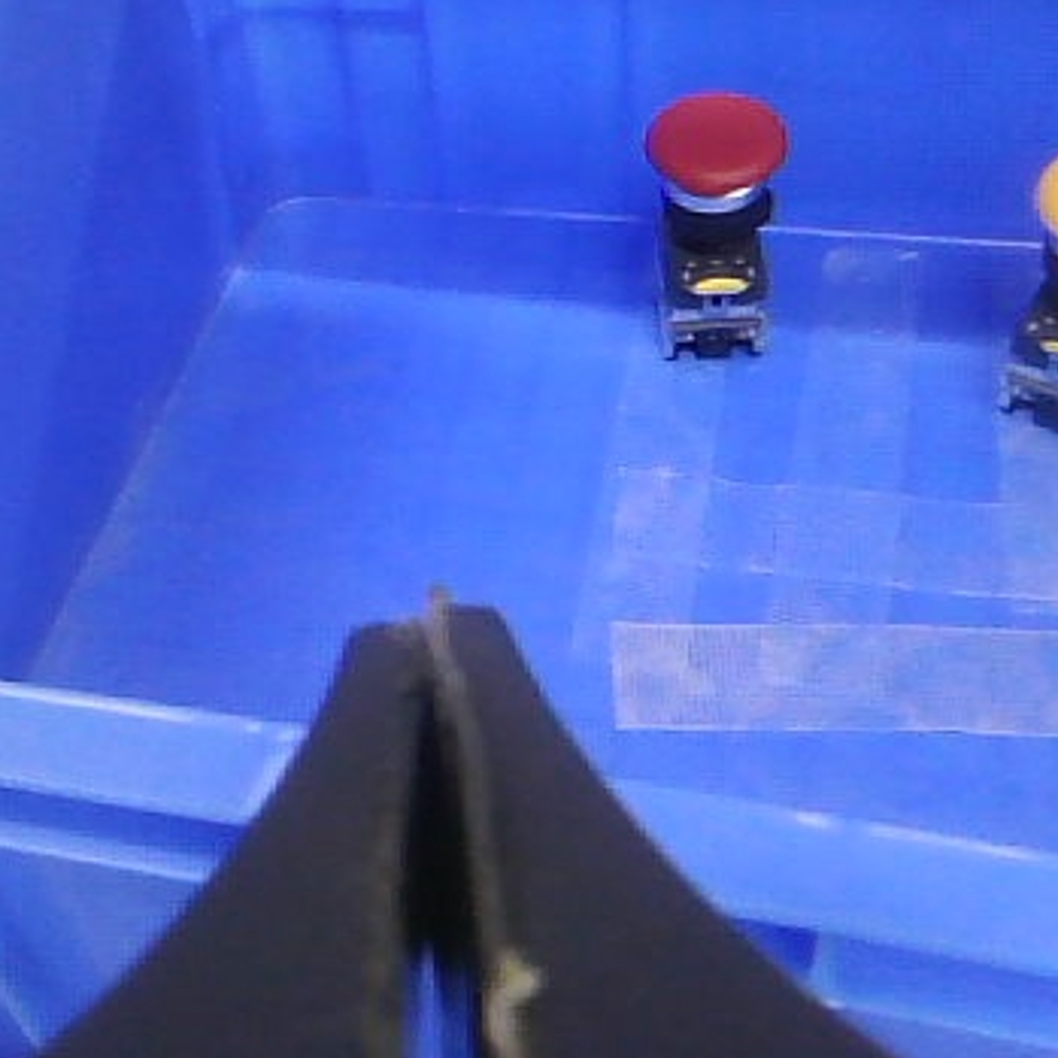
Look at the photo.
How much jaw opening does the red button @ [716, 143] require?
~38 millimeters.

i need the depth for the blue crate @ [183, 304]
~478 millimeters.

